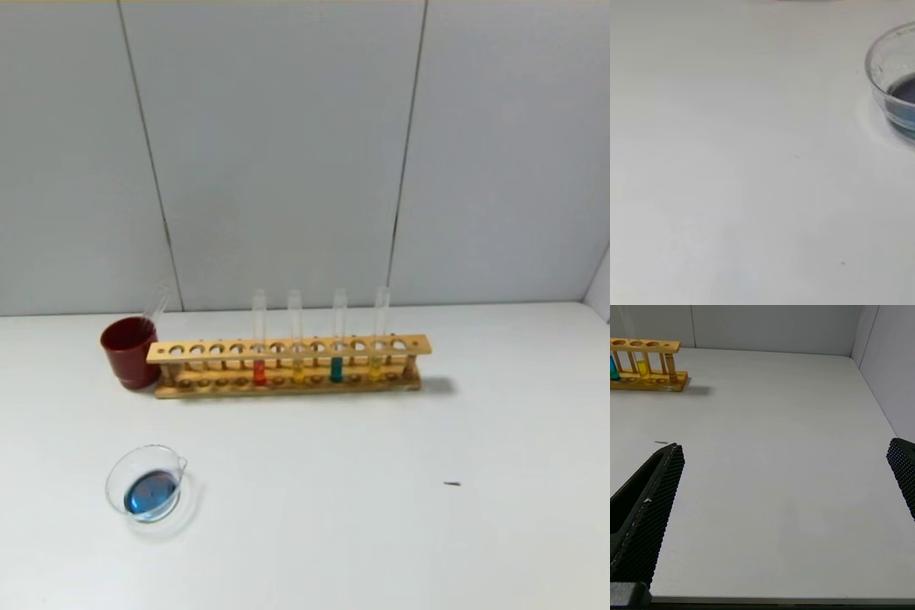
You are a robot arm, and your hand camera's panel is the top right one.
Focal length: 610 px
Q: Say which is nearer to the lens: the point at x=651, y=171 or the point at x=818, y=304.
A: the point at x=818, y=304
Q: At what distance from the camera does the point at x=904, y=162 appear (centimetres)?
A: about 38.7 centimetres
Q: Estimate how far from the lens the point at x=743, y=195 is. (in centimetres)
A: about 38.6 centimetres
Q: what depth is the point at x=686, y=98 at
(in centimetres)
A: about 46.1 centimetres
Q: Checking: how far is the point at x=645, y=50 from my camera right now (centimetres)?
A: about 51.3 centimetres
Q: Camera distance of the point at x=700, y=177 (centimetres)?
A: about 40.1 centimetres
